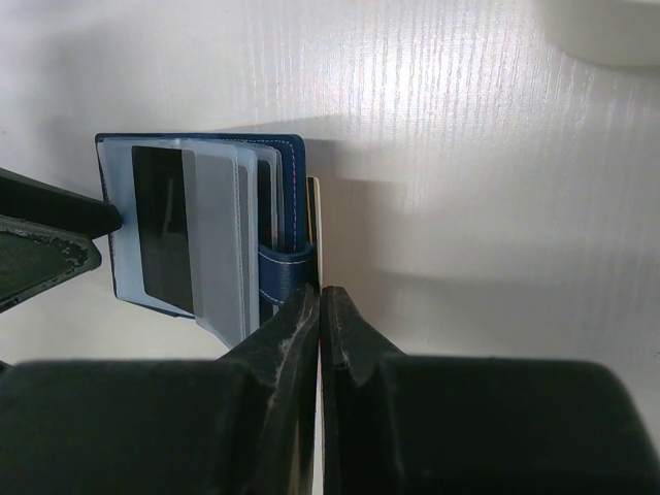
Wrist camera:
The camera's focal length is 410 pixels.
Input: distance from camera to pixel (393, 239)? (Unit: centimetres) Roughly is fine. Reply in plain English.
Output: About 17cm.
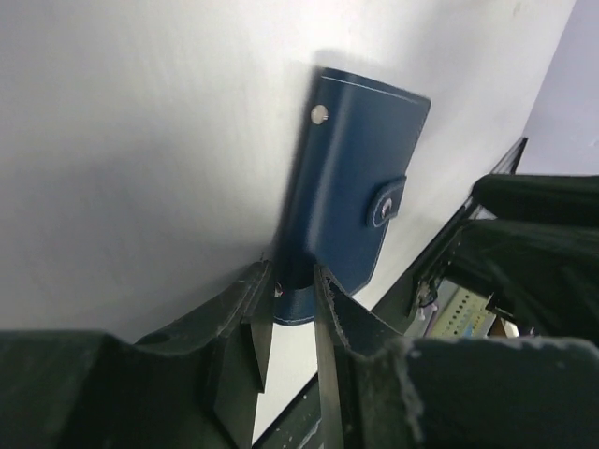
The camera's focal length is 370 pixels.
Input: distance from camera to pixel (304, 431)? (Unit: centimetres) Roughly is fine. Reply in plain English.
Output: About 30cm.
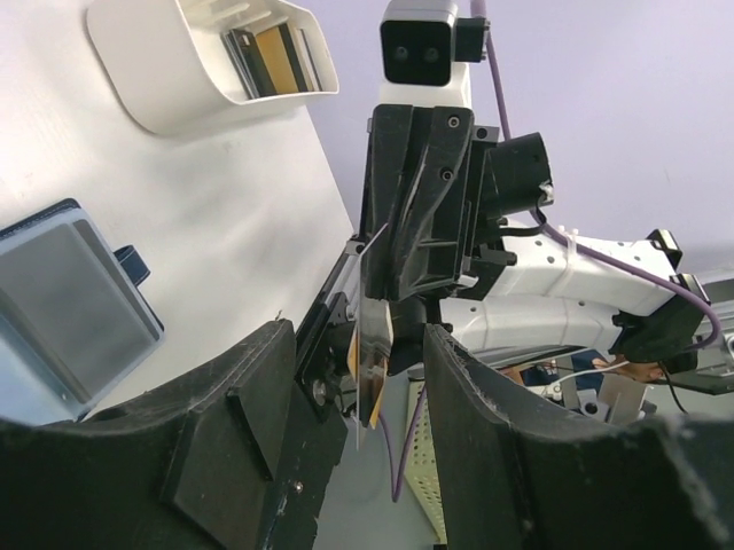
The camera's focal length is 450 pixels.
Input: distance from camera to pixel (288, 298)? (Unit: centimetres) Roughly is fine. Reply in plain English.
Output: About 50cm.
